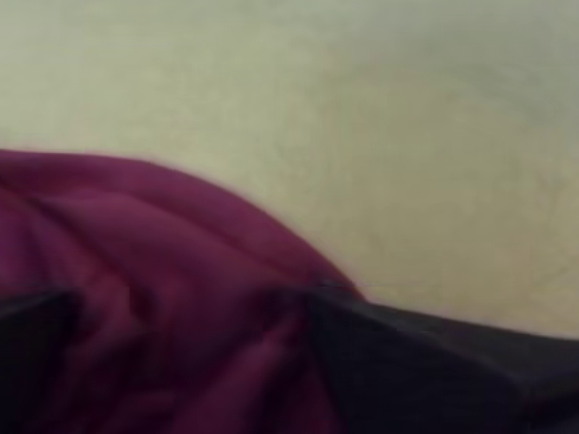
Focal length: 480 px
How far into the scene is point 537,274, counting from the camera? Measure in cm.
12cm
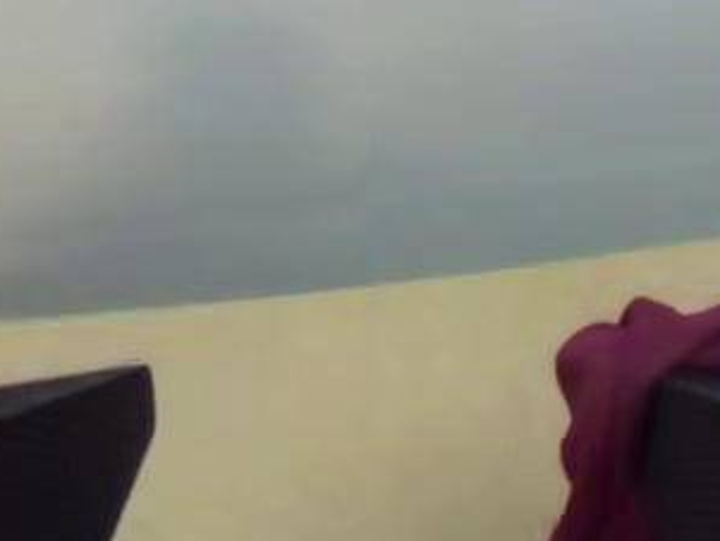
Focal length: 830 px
How far into the scene is point 336,207, counting from the camera? Measure in cm.
47cm
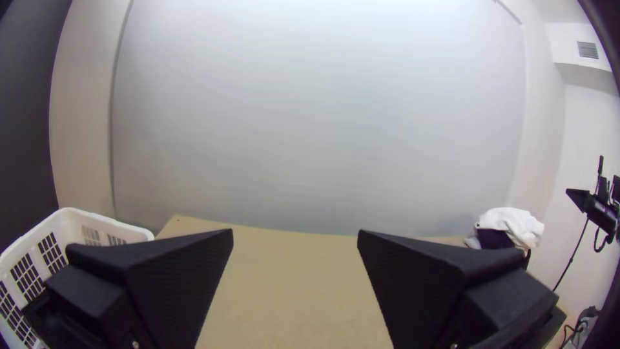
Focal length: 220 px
How far into the scene is point 197,70, counting from the camera? Measure in cm.
58cm
